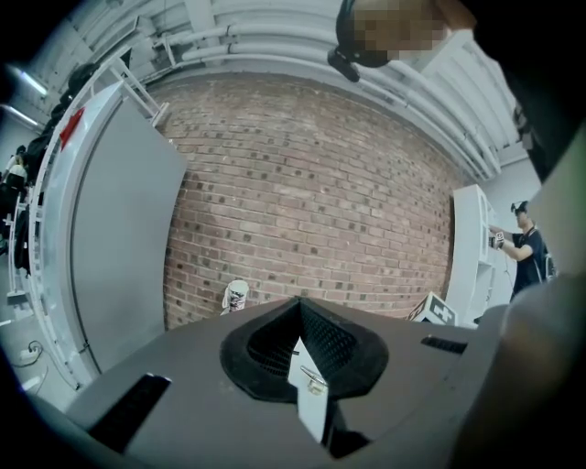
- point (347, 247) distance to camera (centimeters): 74.1
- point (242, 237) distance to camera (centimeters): 67.7
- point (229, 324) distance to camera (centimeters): 6.6
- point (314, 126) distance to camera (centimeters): 76.0
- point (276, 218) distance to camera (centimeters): 70.2
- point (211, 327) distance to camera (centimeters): 6.1
